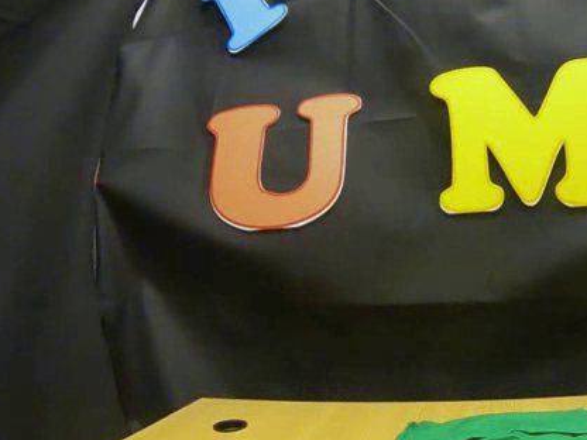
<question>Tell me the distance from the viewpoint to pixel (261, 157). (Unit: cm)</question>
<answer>The z-distance from the camera to pixel (261, 157) is 85.1 centimeters.</answer>
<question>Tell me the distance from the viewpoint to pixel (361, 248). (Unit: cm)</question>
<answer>The z-distance from the camera to pixel (361, 248) is 74.6 centimeters.</answer>
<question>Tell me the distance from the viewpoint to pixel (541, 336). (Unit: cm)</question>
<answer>The z-distance from the camera to pixel (541, 336) is 61.4 centimeters.</answer>
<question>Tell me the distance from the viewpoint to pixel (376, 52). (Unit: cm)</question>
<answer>The z-distance from the camera to pixel (376, 52) is 78.9 centimeters.</answer>
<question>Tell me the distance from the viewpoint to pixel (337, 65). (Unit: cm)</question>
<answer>The z-distance from the camera to pixel (337, 65) is 81.7 centimeters.</answer>
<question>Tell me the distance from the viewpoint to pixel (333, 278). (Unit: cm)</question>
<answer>The z-distance from the camera to pixel (333, 278) is 76.0 centimeters.</answer>
